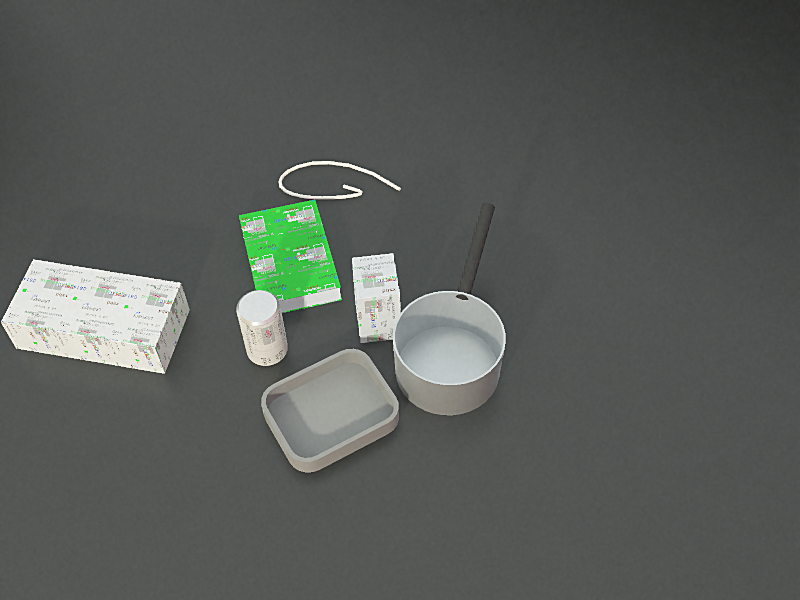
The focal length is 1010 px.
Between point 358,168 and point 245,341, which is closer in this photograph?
point 245,341

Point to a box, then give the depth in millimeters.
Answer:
[97,316], 1578 millimeters

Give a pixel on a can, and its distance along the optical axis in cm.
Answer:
(262, 327), 152.1 cm

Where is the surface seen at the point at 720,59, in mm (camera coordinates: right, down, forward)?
(637, -478, 2016)

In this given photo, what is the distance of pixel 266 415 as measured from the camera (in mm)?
1522

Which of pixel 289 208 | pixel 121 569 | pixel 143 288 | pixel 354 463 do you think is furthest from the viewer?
pixel 289 208

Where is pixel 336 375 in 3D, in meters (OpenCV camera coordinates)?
(-0.100, 0.119, 1.597)

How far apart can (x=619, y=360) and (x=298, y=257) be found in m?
0.55

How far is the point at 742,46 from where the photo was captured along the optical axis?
2.04 metres

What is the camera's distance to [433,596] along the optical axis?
1394mm

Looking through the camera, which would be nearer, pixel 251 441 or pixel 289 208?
pixel 251 441

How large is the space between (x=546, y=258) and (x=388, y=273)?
31.9cm

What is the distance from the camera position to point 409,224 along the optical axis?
1.78 meters

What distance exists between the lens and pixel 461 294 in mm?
1574

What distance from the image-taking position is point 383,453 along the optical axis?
59.88 inches

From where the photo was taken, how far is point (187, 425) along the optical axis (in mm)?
1552

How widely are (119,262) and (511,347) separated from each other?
0.68 m

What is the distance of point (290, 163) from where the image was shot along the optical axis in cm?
186.6

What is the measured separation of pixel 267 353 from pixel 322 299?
0.15 meters
